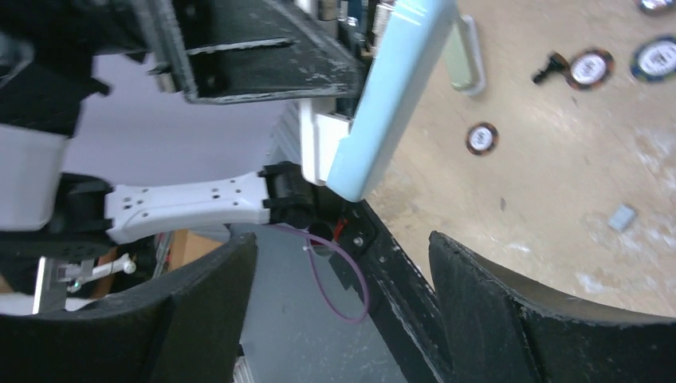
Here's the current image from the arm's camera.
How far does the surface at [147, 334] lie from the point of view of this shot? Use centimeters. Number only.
6.7
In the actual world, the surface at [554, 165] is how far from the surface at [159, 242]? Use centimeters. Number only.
159.4
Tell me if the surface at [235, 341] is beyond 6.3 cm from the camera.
yes
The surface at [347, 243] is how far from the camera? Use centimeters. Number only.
56.0
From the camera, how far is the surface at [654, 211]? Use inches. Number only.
11.4
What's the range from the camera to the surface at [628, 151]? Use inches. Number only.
12.1
